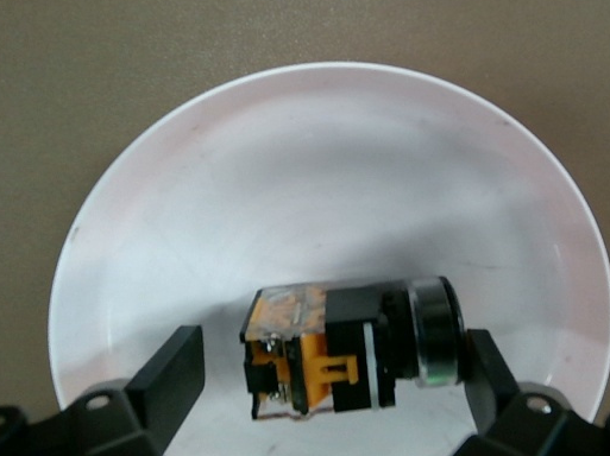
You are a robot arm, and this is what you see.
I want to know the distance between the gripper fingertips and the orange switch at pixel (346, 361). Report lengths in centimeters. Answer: 3.5 cm
